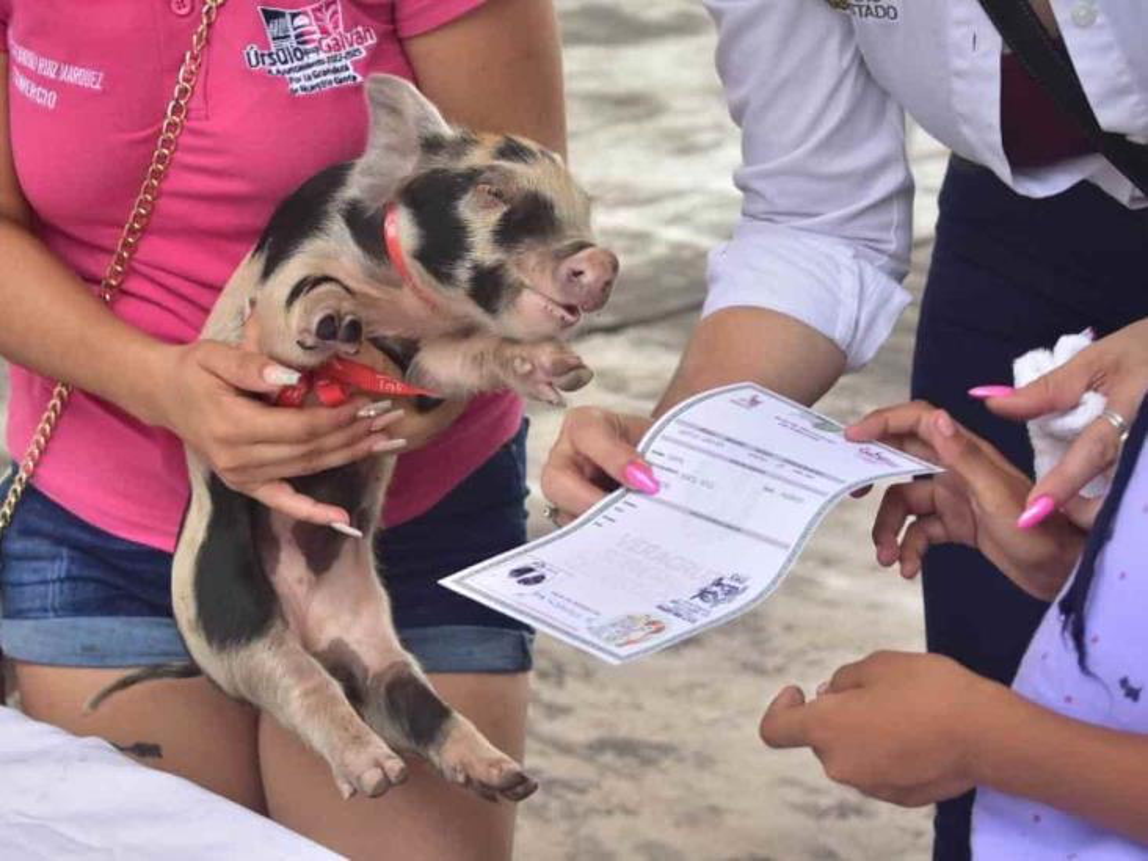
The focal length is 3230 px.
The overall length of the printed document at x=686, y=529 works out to 26 cm.
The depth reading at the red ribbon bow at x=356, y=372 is 228 cm.
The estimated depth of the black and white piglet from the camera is 232 cm.
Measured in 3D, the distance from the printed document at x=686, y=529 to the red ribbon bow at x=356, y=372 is 30 cm.
